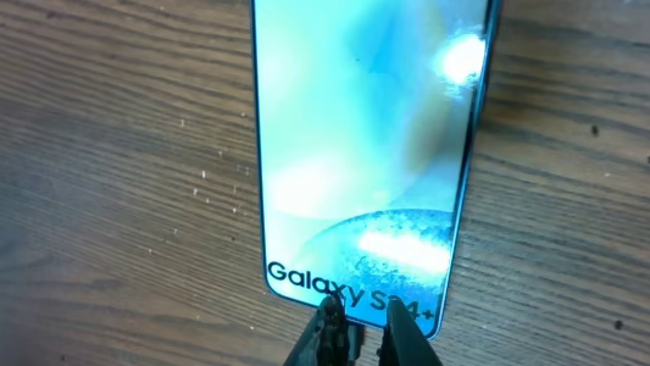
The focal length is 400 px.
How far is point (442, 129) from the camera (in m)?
0.120
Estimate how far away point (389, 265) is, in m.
0.143
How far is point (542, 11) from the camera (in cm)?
10.9
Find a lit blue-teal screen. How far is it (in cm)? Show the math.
Pixel: (366, 127)
Opposite edges: (257, 147), (470, 147)
Span in pixels = 470 - 257 = 213 px
Physical span: about 7.4 cm
Distance = focal length * physical span / span in pixels = 400 * 7.4 / 213 = 13.9 cm
